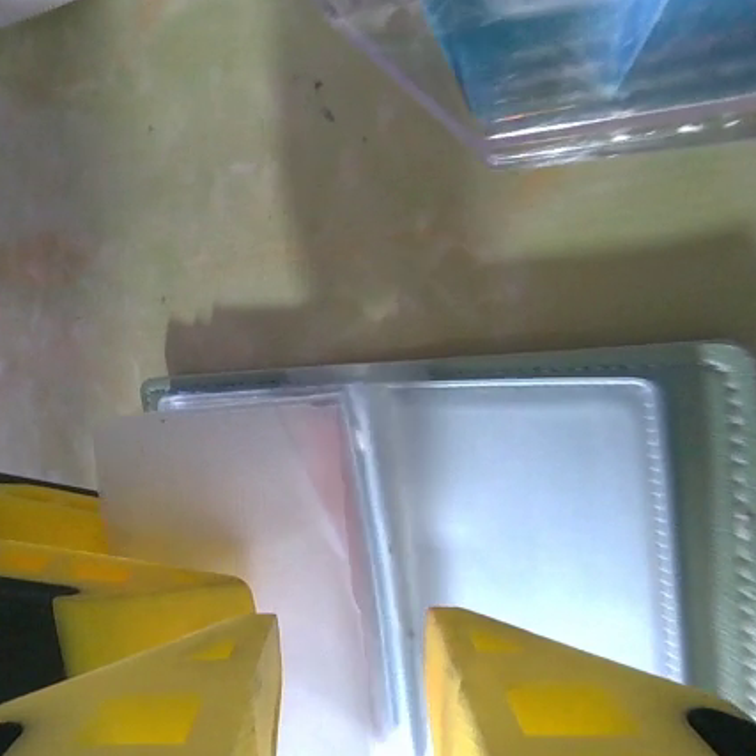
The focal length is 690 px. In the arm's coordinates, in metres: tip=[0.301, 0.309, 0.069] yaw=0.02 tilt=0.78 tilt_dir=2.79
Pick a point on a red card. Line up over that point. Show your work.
Red card: at (326, 462)
Going straight down, the gripper lands at: (521, 536)
Error right in the picture ≈ -0.046 m
Error up in the picture ≈ 0.006 m
Picture right, in the arm's axes = (cos(yaw), sin(yaw)) = (cos(0.02), sin(0.02)) = (1.000, 0.020)
Picture up, in the arm's axes = (-sin(yaw), cos(yaw)) = (-0.020, 1.000)
Move = error right × picture right + error up × picture up = -0.046 × (1.000, 0.020) + 0.006 × (-0.020, 1.000) = (-0.046, 0.005) m
New position = tip + move = (0.301, 0.309) + (-0.046, 0.005) = (0.255, 0.314) m
Distance to move = √((-0.046)² + 0.005²) = 0.046 m
Lined up to begin with (within 0.02 m)? 0.046 ≥ 0.02, so no
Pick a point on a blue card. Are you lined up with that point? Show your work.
Blue card: at (618, 38)
Going straight down, the gripper lands at: (521, 536)
Error right in the picture ≈ 0.019 m
Error up in the picture ≈ 0.080 m
Picture right, in the arm's axes = (cos(yaw), sin(yaw)) = (cos(0.02), sin(0.02)) = (1.000, 0.020)
Picture up, in the arm's axes = (-sin(yaw), cos(yaw)) = (-0.020, 1.000)
Move = error right × picture right + error up × picture up = 0.019 × (1.000, 0.020) + 0.080 × (-0.020, 1.000) = (0.017, 0.080) m
New position = tip + move = (0.301, 0.309) + (0.017, 0.080) = (0.318, 0.389) m
Distance to move = √(0.017² + 0.080²) = 0.082 m
Lined up (within 0.02 m)? 0.082 ≥ 0.02, so no
